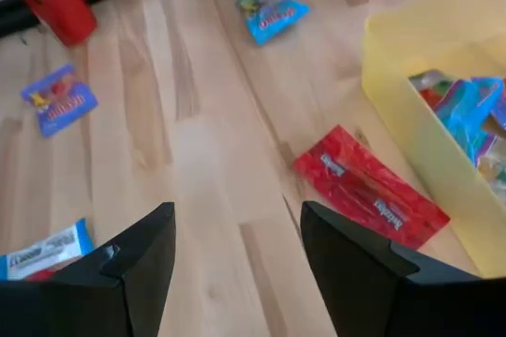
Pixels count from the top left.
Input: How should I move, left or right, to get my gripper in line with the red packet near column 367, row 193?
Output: Right, as far as I can tell.
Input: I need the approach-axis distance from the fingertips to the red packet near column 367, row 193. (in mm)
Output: The red packet near column 367, row 193 is 122mm ahead.
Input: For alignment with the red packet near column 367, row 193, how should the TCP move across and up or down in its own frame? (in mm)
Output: The gripper should go 107mm to the right and 48mm down.
